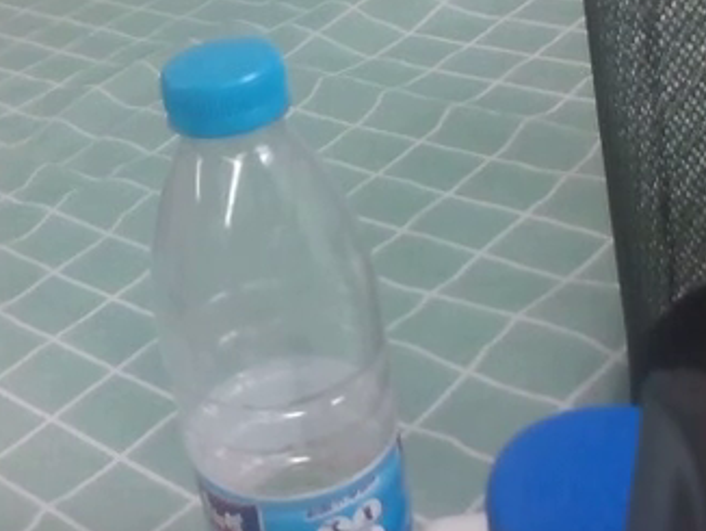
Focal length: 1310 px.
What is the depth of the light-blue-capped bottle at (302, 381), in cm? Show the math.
True span: about 5.9 cm
Edge pixels: (184, 402), (387, 366)
Span in the image = sqrt((387 - 184)^2 + (402 - 366)^2) = 206 px
Distance from the camera = focal length * true span / span in the image = 1310 * 5.9 / 206 = 37.5 cm
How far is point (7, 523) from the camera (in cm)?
55.5
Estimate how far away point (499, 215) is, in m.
0.685
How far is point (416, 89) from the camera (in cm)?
82.3
